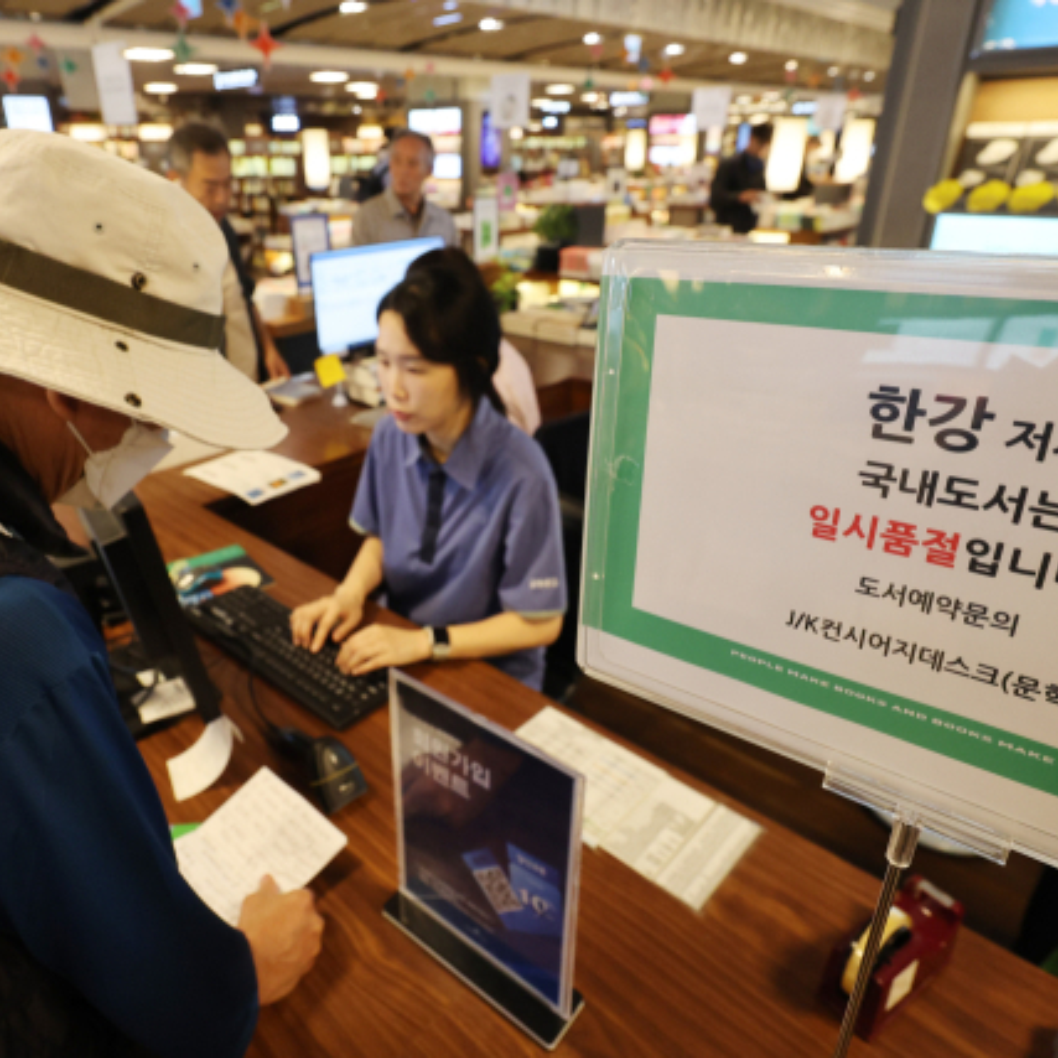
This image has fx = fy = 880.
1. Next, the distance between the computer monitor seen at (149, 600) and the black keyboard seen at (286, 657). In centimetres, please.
Approximately 18.6 cm.
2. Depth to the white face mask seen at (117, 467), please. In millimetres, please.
679 mm or so.
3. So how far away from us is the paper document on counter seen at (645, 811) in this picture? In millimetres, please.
Around 803 mm.
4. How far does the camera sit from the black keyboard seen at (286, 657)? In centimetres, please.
It's 100.6 cm away.
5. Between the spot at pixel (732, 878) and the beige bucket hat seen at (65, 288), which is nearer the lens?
The beige bucket hat seen at (65, 288) is closer.
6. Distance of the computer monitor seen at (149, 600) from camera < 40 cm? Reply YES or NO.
NO.
